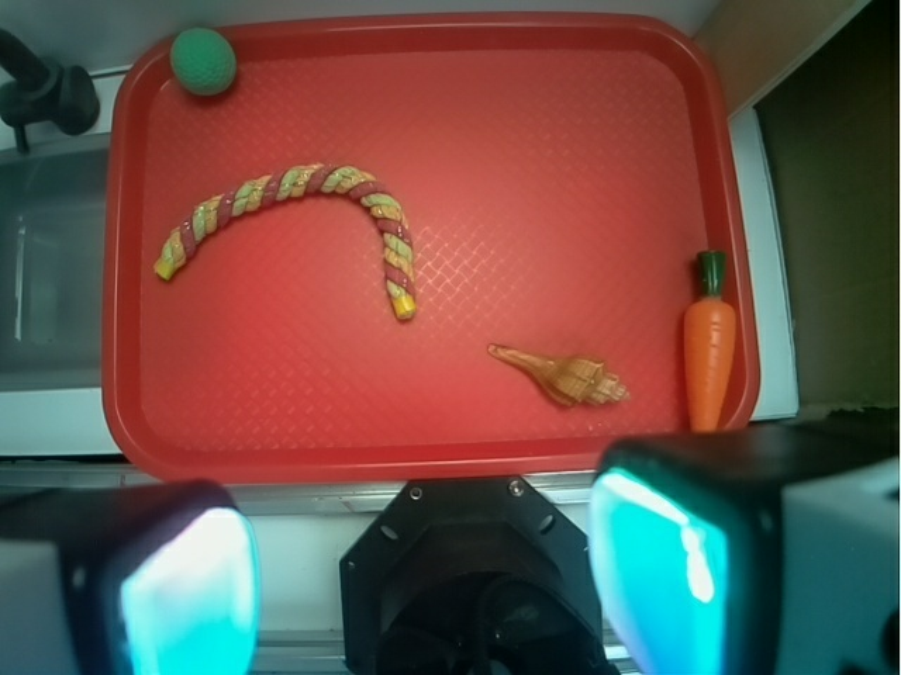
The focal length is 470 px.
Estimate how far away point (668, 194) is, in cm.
30.4
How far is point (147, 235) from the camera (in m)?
0.30
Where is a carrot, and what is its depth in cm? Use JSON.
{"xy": [708, 317], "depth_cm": 27.2}
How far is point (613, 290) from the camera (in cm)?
29.8
